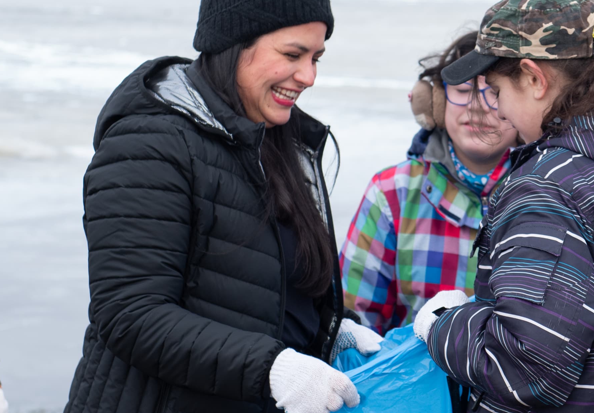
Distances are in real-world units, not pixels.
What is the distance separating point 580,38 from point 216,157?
25.5 inches

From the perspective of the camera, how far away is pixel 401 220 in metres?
3.03

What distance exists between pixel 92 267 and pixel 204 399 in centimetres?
29

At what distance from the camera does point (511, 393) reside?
6.19 feet

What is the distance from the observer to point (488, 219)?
204 cm

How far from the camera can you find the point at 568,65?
208cm

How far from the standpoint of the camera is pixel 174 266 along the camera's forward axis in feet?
6.95

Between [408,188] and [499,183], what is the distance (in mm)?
992

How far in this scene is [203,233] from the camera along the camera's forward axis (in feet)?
7.11

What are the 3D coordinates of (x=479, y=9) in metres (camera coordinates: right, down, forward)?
(5.28, -5.69, 36.37)

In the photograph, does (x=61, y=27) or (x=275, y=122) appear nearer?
(x=275, y=122)

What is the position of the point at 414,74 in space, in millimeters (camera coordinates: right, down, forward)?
(1725, -1932, 18473)

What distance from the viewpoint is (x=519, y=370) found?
1878 mm

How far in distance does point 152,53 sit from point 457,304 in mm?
18638

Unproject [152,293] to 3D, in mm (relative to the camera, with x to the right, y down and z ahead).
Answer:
(-235, 142, 2090)

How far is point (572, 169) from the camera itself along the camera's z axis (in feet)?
6.30

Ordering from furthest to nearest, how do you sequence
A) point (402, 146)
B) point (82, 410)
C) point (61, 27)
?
point (61, 27) > point (402, 146) > point (82, 410)

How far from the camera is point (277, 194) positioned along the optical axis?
2.30 m

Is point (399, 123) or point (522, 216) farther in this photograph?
point (399, 123)

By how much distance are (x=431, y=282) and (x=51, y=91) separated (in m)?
13.5

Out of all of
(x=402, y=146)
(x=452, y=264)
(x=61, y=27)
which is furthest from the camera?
(x=61, y=27)

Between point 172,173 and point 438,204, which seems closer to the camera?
point 172,173

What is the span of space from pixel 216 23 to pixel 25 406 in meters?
3.60
